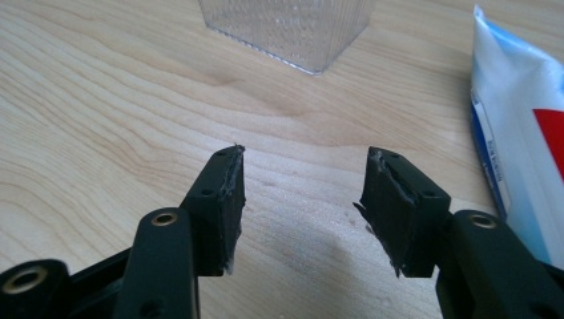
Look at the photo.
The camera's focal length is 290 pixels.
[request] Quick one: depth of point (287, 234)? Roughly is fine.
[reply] 13 centimeters
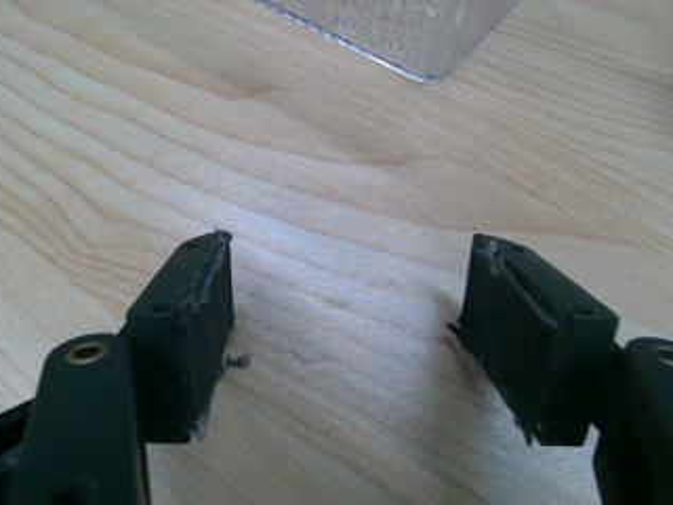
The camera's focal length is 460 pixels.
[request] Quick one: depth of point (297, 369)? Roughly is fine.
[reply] 10 centimeters
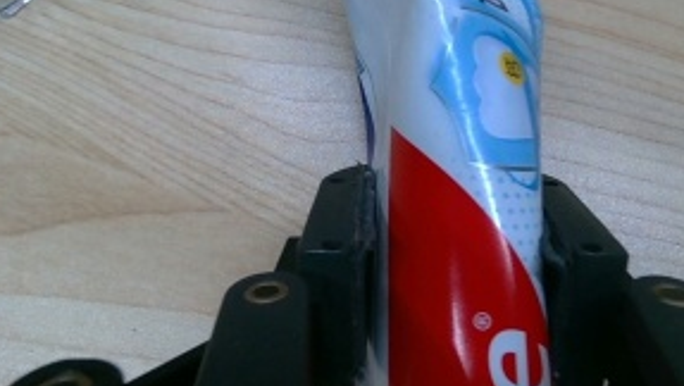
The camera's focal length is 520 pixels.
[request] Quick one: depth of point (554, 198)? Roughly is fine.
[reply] 8 centimeters
